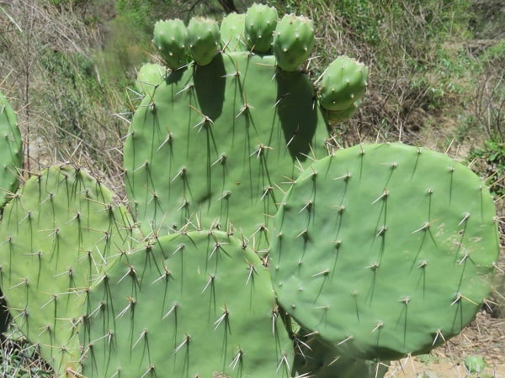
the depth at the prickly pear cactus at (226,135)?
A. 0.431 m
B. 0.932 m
B.
